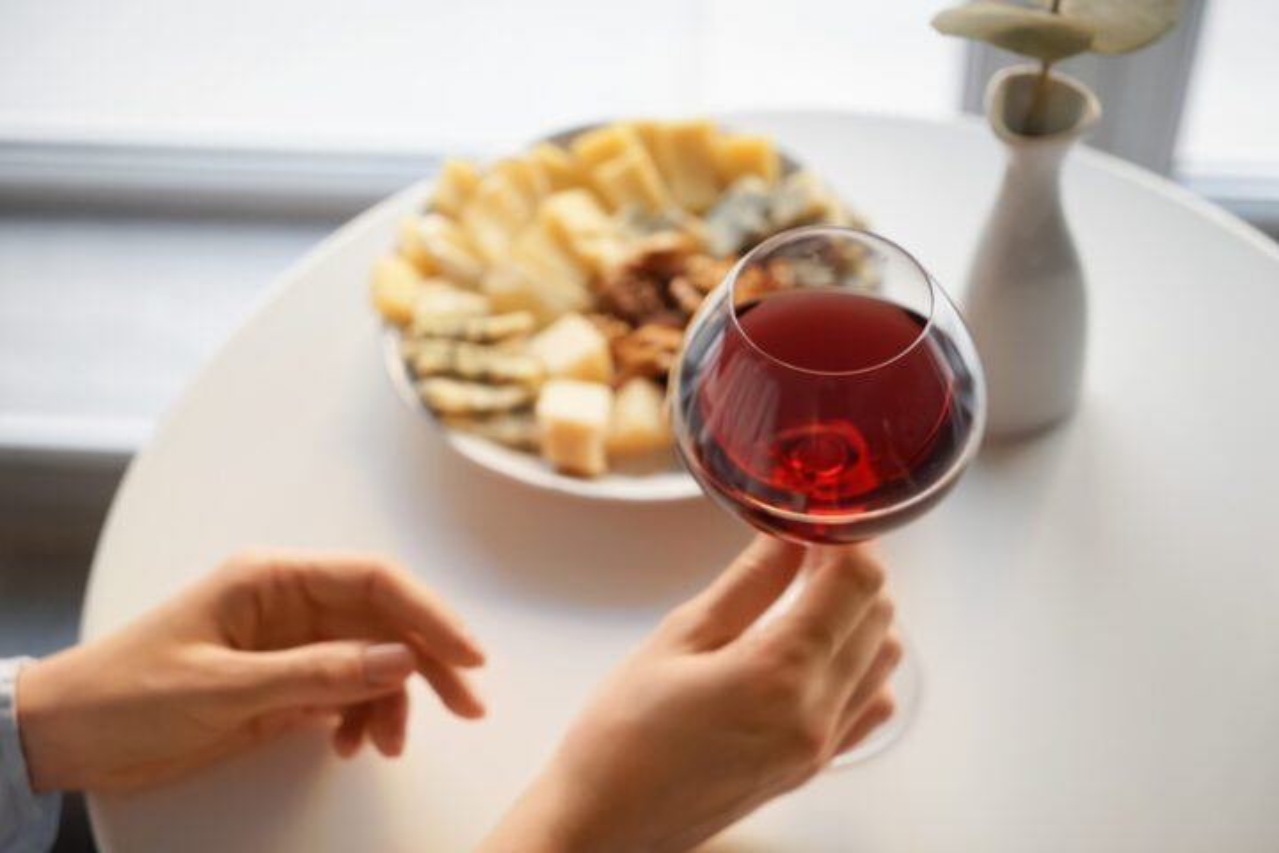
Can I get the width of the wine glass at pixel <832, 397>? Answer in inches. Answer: 4.4in
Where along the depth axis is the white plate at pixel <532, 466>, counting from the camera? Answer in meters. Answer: 0.910m
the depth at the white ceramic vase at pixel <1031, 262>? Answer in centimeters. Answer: 88.2cm
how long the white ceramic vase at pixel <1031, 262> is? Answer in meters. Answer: 0.160m
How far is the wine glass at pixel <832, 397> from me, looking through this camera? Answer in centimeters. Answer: 70.6cm
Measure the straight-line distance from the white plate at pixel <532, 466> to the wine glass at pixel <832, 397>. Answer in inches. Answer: 9.3in
